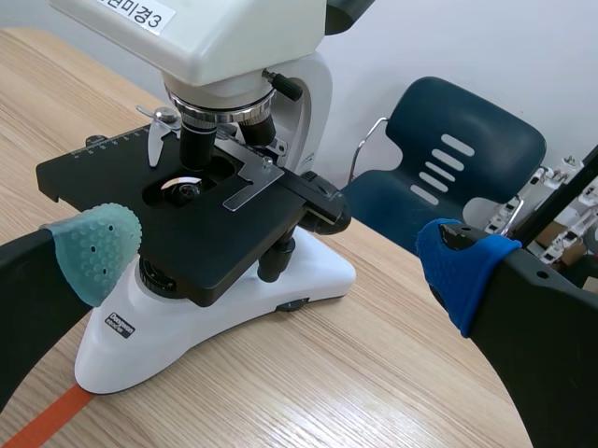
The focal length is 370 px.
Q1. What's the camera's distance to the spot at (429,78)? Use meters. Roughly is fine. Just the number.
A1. 1.11

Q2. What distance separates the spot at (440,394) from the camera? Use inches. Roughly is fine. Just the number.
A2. 16

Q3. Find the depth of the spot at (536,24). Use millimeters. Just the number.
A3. 1128

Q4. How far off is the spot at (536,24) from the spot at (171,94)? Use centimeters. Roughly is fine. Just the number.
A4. 134

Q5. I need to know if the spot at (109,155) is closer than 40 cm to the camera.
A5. yes

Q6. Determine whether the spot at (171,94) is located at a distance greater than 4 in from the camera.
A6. yes

